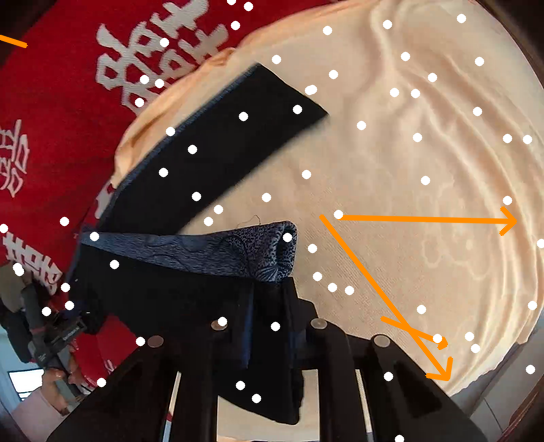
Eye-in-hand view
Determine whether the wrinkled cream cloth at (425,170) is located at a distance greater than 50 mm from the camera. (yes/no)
Yes
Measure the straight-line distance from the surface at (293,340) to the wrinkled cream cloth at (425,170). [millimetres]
Close to 150 mm.
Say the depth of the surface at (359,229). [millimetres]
Close to 137 mm.
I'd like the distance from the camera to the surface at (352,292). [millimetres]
The depth is 136 mm.
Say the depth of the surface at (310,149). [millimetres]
Estimated at 154 mm.
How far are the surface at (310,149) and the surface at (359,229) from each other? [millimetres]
Estimated: 73 mm.
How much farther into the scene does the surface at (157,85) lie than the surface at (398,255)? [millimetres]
92 mm, approximately.
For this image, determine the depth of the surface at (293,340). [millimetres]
70 mm, roughly.
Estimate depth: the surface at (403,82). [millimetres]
The depth is 132 mm.
